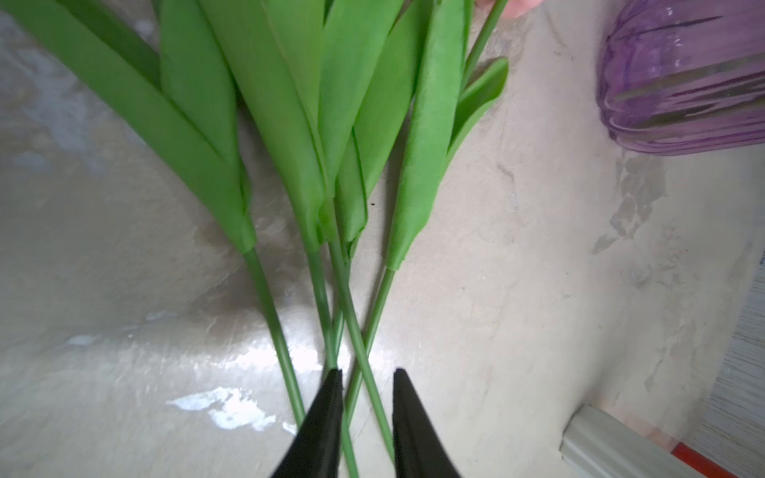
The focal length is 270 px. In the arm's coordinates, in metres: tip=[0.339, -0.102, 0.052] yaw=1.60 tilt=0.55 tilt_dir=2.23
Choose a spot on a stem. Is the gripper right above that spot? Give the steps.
Stem: pixel (251, 256)
Where the gripper would land: (339, 338)
Gap right in the image ≈ -0.035 m
Gap up in the image ≈ 0.040 m
Image right, in the arm's axes = (cos(yaw), sin(yaw)) = (cos(1.60), sin(1.60)) = (-0.029, 1.000)
Image up, in the arm's axes = (-sin(yaw), cos(yaw)) = (-1.000, -0.029)
Move = gap right · image right + gap up · image up = -0.035 · (-0.029, 1.000) + 0.040 · (-1.000, -0.029) = (-0.039, -0.036) m
Goal = tip + move = (0.339, -0.102) + (-0.039, -0.036) = (0.300, -0.138) m
Distance to move = √((-0.039)² + (-0.036)²) = 0.053 m
Lined up (within 0.02 m)? 0.053 ≥ 0.02, so no
